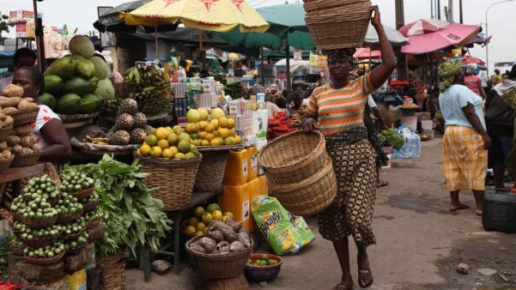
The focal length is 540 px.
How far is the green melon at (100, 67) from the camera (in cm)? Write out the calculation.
Edge pixels: (95, 56), (104, 79)
Real size: about 31.0 cm
Size in pixels = sqrt((104 - 95)^2 + (79 - 56)^2) = 25 px
Depth = focal length * real size / size in pixels = 540 * 31.0 / 25 = 669.6 cm
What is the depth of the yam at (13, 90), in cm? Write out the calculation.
Edge pixels: (2, 91), (23, 91)
Real size: about 15.9 cm
Size in pixels = 23 - 2 = 21 px
Depth = focal length * real size / size in pixels = 540 * 15.9 / 21 = 408.9 cm
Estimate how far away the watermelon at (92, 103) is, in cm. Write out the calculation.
Edge pixels: (80, 103), (101, 103)
Real size: about 23.3 cm
Size in pixels = 101 - 80 = 21 px
Depth = focal length * real size / size in pixels = 540 * 23.3 / 21 = 599.1 cm
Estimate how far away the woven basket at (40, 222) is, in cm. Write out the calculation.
Edge pixels: (21, 220), (56, 219)
Real size: about 20.4 cm
Size in pixels = sqrt((56 - 21)^2 + (220 - 219)^2) = 35 px
Depth = focal length * real size / size in pixels = 540 * 20.4 / 35 = 314.7 cm
